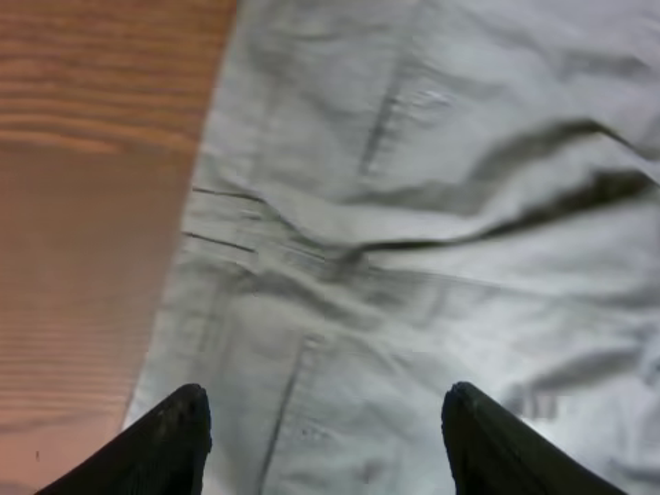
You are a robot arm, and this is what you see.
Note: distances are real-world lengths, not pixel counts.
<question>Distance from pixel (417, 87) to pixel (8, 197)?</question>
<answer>About 27.1 centimeters.</answer>
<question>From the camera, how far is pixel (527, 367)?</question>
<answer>The depth is 34.5 centimeters.</answer>
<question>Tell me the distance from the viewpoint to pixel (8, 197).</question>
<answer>It's about 27.8 centimeters away.</answer>
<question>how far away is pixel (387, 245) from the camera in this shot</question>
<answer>The camera is 31.3 centimeters from pixel (387, 245).</answer>
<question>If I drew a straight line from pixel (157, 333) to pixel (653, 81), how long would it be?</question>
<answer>Around 39.1 centimeters.</answer>
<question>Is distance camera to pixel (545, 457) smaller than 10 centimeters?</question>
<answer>yes</answer>
